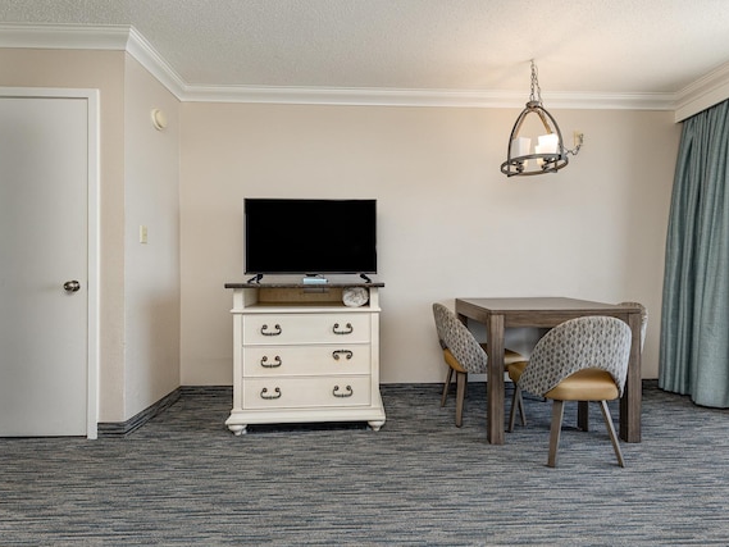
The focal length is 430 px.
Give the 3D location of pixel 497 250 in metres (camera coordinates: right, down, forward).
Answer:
(1.11, -0.19, 3.53)

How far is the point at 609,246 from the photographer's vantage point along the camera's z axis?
3565 millimetres

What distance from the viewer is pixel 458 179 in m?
3.52

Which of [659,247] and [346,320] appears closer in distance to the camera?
[346,320]

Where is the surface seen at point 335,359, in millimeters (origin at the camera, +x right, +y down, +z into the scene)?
(-186, 550, 2758)

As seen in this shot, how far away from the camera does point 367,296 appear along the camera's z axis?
2.86 metres

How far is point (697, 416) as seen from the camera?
286 centimetres

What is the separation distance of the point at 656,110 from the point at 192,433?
4.35 meters

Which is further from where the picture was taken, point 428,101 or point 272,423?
point 428,101

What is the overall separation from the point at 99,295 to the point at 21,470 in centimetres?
96

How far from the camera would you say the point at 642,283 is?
3571 millimetres

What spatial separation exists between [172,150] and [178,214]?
1.60 ft

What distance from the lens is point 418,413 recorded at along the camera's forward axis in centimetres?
302

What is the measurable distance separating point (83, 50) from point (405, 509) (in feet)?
10.2

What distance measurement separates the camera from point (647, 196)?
3570 millimetres

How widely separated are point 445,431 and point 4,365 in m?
2.67

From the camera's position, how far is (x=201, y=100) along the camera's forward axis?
11.3 ft

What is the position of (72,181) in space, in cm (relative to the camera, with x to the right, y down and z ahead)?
(-173, -55, 260)

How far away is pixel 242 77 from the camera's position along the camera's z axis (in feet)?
10.7

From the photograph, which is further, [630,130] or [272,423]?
[630,130]

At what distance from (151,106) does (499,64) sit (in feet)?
7.93
